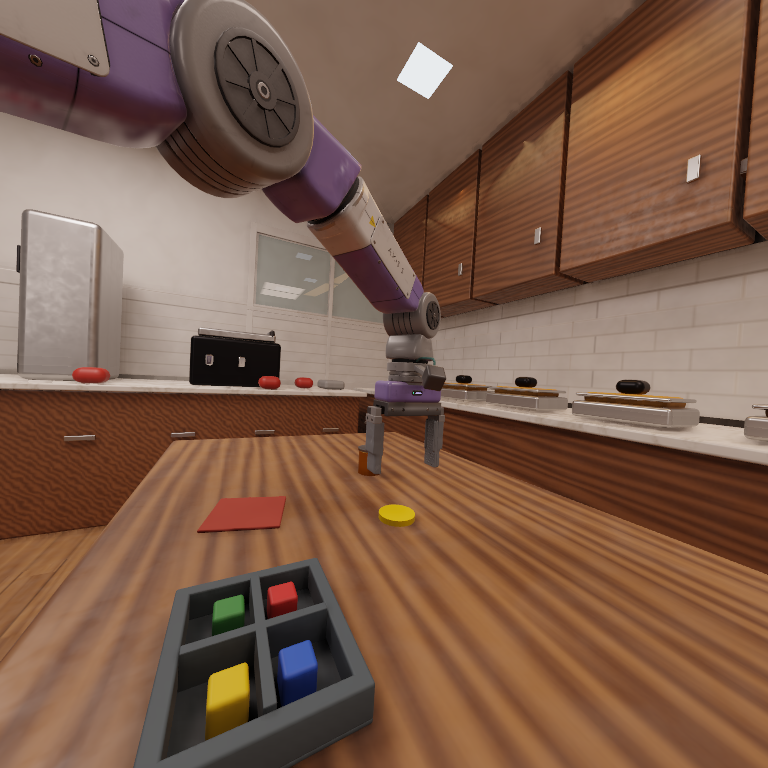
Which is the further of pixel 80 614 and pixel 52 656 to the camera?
pixel 80 614

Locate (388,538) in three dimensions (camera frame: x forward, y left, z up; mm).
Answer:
(427, -6, -222)

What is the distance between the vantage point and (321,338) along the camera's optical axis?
342.6 cm

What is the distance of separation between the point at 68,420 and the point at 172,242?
1.833 m

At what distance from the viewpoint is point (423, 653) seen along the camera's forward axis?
0.823ft

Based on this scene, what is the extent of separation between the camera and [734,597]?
0.343 metres

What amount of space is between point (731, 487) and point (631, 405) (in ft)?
1.172

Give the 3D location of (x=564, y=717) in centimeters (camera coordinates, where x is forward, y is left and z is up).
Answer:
(20.8, -12.7, -23.4)

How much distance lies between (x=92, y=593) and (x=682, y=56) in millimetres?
2541

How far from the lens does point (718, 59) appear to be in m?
1.220

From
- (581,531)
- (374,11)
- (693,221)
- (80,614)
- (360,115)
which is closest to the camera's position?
(80,614)

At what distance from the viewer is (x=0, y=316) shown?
2.274m

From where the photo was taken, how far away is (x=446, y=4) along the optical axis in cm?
155.3

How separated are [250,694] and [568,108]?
2.758 m

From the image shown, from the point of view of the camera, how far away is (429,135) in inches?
94.15

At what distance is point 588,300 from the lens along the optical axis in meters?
1.930

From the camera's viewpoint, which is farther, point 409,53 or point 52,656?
point 409,53

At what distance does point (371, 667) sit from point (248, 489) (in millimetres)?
422

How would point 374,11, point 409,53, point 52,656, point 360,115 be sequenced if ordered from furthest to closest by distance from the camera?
1. point 360,115
2. point 409,53
3. point 374,11
4. point 52,656

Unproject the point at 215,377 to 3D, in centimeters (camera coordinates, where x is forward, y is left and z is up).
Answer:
(229.1, 130.2, 5.0)

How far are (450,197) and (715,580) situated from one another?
306.4 cm

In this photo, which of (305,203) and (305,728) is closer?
(305,728)

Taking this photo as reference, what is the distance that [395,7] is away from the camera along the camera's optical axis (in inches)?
62.13
